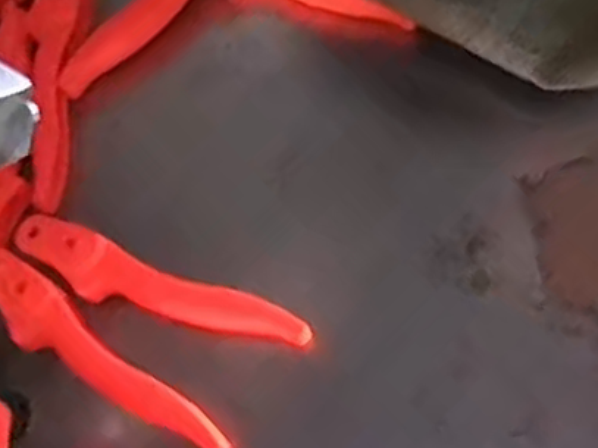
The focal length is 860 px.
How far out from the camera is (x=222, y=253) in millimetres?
403

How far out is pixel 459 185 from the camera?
0.40m

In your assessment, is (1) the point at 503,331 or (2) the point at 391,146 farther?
(2) the point at 391,146

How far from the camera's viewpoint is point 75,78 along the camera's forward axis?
16.42 inches

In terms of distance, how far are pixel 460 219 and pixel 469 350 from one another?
6.0 centimetres

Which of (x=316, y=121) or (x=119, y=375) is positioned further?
(x=316, y=121)

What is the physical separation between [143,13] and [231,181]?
0.312 feet

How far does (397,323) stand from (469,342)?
3.1 cm

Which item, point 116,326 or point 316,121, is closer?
point 116,326

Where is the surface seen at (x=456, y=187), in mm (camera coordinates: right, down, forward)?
(73, -17, 395)

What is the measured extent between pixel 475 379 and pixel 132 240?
166 millimetres

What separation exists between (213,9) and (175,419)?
0.20 meters

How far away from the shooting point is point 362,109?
0.42 m

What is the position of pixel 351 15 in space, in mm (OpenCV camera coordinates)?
(27, -105, 429)

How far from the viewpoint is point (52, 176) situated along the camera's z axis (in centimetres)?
40.1

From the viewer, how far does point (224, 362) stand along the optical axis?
37.2cm

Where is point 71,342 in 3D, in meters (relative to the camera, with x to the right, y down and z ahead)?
(-0.093, 0.048, 0.365)

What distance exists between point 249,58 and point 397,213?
11.1 centimetres

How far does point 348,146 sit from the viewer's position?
16.41 inches

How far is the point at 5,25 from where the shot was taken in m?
0.42

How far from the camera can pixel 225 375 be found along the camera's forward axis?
37.0cm
